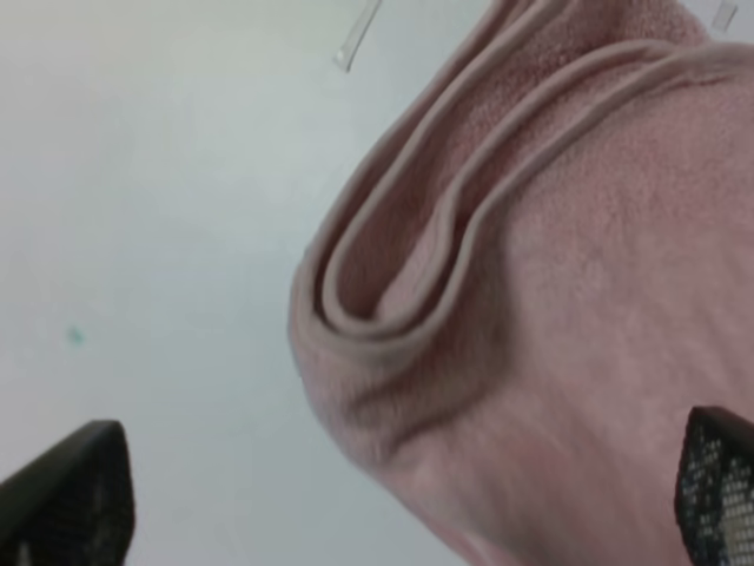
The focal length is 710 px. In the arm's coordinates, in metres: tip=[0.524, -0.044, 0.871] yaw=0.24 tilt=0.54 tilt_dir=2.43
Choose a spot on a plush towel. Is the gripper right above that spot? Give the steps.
Plush towel: at (522, 300)
Spot straight below the gripper: (517, 388)
Gap right in the image ≈ 0.003 m
Gap up in the image ≈ 0.031 m
Image right, in the arm's axes = (cos(yaw), sin(yaw)) = (cos(0.24), sin(0.24)) = (0.971, 0.238)
Image up, in the arm's axes = (-sin(yaw), cos(yaw)) = (-0.238, 0.971)
Move = gap right * image right + gap up * image up = 0.003 * (0.971, 0.238) + 0.031 * (-0.238, 0.971) = (-0.004, 0.031) m
Target = tip + move = (0.524, -0.044) + (-0.004, 0.031) = (0.520, -0.013) m
Distance to move = sqrt((-0.004)^2 + 0.031^2) = 0.031 m
Lined up (within 0.02 m)? 0.031 >= 0.02, so no
